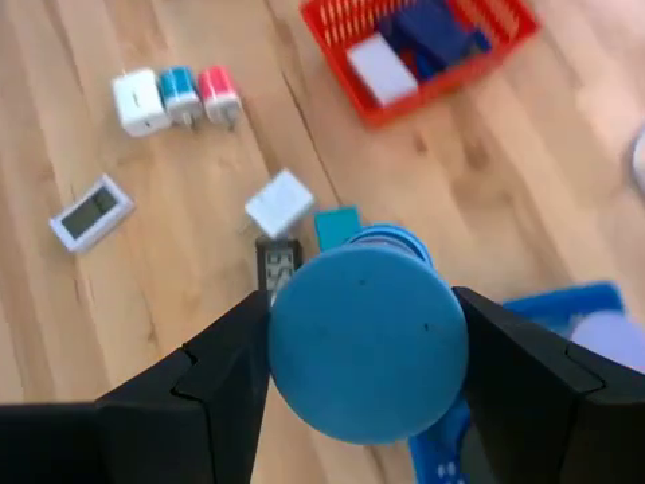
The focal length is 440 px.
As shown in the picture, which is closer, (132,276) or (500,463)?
(500,463)

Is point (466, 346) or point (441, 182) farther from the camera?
point (441, 182)

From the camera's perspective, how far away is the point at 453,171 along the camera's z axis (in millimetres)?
361

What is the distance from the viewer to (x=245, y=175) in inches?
14.74

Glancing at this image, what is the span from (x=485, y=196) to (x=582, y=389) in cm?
31.4

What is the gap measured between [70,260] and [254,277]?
160 mm

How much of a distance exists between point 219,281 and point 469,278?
0.657 ft

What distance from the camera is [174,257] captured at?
36.5 centimetres

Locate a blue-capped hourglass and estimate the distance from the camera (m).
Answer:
[366,342], 0.092 m

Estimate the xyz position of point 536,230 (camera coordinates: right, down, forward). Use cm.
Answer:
(17.2, -0.9, 34.6)

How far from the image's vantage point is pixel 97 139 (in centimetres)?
39.1

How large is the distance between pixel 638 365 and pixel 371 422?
208mm

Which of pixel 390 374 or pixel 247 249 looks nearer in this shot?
pixel 390 374

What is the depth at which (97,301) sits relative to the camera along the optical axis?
36.2 centimetres

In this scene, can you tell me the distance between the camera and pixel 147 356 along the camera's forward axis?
35.0 centimetres

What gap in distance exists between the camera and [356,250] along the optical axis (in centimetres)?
9.1

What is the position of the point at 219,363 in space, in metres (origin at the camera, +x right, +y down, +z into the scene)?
(-0.016, 0.019, 0.068)

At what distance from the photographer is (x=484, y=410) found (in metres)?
0.088
